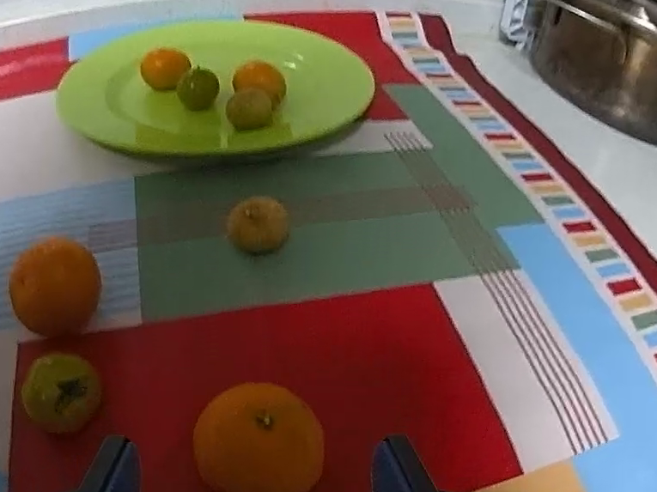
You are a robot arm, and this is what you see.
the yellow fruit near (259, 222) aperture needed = 2.8 centimetres.
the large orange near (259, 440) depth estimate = 15.1 centimetres.
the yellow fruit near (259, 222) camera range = 23.2 centimetres.
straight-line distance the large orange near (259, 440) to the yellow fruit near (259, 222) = 11.1 centimetres.
